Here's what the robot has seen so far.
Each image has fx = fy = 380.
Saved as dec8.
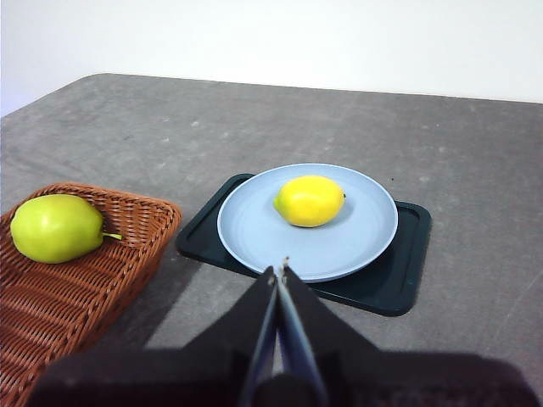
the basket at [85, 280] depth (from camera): 16.1 inches
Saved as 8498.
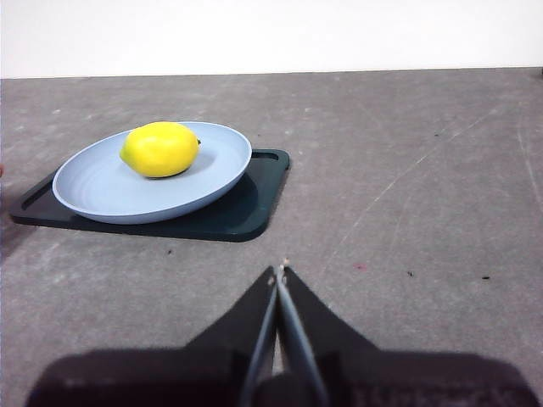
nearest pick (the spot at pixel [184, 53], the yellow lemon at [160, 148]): the yellow lemon at [160, 148]
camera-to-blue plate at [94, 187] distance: 15.8 inches
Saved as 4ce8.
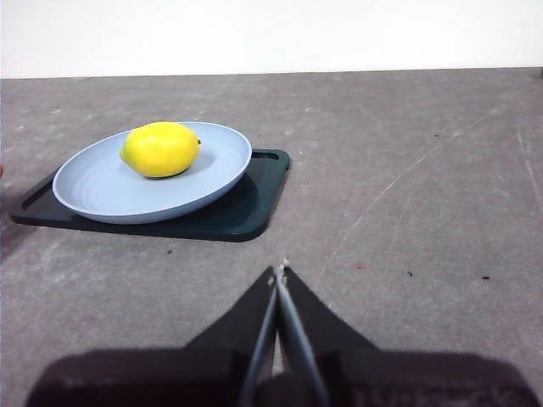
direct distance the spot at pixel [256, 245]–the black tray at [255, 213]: 1.5 inches
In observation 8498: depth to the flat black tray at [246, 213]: 13.9 inches
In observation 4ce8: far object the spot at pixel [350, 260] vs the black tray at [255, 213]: the black tray at [255, 213]
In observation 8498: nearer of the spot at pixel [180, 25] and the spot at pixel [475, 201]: the spot at pixel [475, 201]
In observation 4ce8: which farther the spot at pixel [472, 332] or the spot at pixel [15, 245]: the spot at pixel [15, 245]
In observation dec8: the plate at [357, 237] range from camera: 16.4 inches
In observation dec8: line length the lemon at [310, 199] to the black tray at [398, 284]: 4.7 inches
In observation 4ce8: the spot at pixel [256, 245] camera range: 12.8 inches
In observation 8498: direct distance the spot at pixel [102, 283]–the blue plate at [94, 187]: 5.4 inches
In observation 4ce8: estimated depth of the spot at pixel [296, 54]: 28.5 inches
